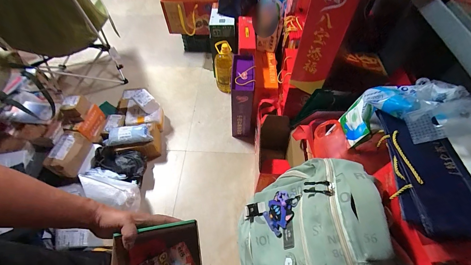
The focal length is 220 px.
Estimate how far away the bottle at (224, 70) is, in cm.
153.2
